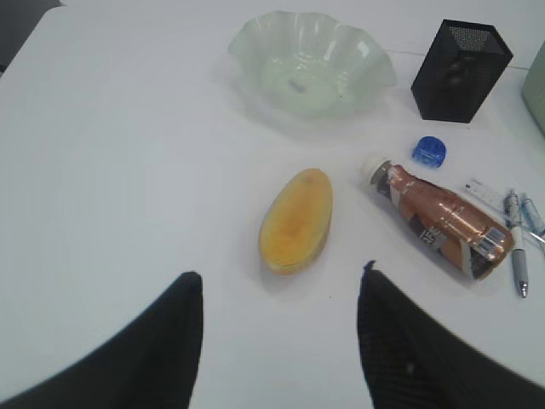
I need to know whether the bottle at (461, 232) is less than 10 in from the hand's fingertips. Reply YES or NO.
NO

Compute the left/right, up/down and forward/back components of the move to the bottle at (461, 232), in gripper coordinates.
6.9 in right, 4.3 in down, 10.2 in forward

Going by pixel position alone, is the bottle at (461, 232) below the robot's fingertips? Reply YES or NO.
NO

